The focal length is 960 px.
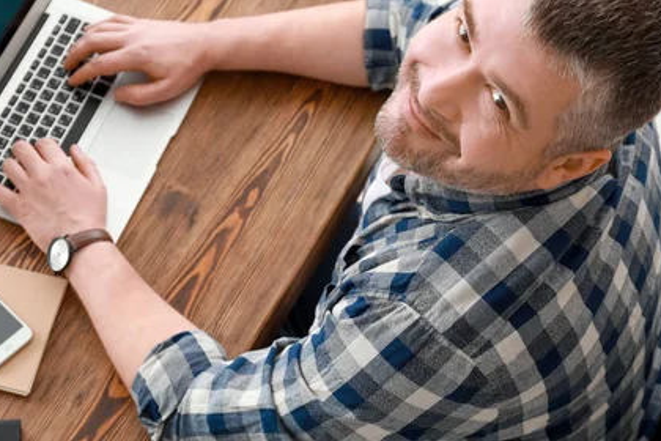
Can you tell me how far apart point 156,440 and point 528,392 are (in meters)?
0.43

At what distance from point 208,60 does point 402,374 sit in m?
0.57

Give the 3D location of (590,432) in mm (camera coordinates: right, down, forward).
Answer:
(307, 250, 1165)

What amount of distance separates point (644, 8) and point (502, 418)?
467mm

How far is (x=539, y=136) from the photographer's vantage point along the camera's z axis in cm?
107

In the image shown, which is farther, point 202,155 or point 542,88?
point 202,155

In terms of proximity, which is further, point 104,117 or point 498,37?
point 104,117

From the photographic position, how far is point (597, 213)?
1.13m

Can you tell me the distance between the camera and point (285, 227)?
51.1 inches

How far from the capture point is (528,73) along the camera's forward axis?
1.04 m

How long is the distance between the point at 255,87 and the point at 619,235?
1.84 feet

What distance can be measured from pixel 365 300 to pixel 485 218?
0.54 feet

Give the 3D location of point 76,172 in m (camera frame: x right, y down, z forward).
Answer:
(-0.34, -0.06, 1.27)

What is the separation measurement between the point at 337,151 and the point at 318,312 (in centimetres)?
27

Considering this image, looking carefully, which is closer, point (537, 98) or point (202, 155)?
point (537, 98)

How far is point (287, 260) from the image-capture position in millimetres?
1275

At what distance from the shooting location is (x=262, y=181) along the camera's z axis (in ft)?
4.35

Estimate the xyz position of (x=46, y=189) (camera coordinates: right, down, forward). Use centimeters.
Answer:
(-38, -4, 125)

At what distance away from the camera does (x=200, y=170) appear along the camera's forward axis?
1321 mm

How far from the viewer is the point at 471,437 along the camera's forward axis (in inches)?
45.3

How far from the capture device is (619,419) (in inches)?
47.4
